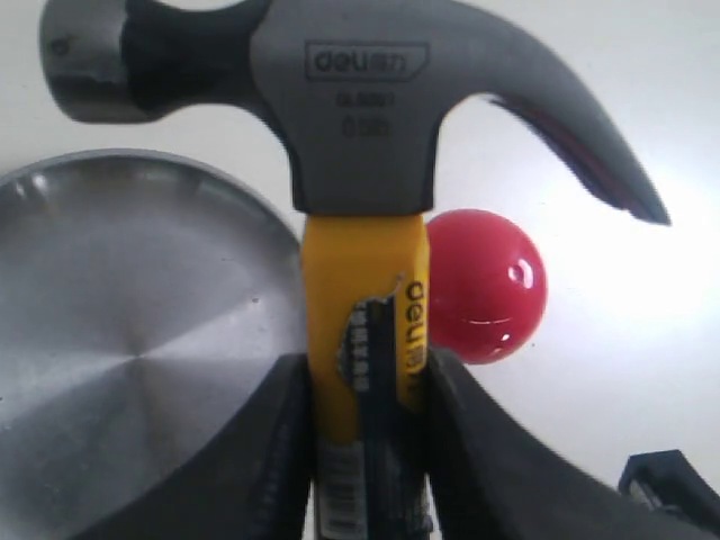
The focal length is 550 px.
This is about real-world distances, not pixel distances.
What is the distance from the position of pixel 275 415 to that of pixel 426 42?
62 millimetres

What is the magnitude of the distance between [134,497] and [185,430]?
0.117 feet

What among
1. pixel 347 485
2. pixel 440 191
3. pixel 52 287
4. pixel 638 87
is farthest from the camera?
pixel 638 87

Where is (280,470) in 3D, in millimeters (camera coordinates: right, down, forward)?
(-11, 32, 80)

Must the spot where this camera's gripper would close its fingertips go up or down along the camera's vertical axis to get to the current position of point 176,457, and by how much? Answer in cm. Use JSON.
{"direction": "down", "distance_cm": 7.2}

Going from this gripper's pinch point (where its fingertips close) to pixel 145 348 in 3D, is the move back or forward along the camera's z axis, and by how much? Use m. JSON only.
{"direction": "forward", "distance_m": 0.158}

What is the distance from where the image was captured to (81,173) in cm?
26.8

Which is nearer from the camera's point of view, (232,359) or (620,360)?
(232,359)

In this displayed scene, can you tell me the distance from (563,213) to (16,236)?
364 mm

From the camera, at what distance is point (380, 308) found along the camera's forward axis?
94 millimetres

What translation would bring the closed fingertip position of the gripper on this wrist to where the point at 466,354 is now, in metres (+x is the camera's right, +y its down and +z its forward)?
(0.059, 0.030, 0.190)

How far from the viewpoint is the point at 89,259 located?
272 millimetres

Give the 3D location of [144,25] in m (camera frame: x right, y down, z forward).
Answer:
(-0.030, -0.031, 0.078)

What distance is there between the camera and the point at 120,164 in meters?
0.277

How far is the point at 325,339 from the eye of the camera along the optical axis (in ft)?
0.318

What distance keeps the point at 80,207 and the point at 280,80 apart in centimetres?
22.5

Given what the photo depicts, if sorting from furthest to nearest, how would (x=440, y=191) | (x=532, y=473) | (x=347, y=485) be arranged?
(x=440, y=191), (x=347, y=485), (x=532, y=473)

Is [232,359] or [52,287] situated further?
[232,359]

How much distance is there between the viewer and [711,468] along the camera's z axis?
452 mm

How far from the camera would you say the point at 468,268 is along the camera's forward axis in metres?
0.301

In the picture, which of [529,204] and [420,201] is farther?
[529,204]

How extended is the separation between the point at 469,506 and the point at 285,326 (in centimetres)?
23.7

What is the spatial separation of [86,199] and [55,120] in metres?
0.048

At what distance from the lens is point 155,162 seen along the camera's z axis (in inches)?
11.21

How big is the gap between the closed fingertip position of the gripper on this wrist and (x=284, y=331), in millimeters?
191

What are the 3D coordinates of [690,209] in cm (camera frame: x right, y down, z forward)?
(30.2, -3.2, 50.9)

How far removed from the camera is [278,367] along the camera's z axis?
108 mm
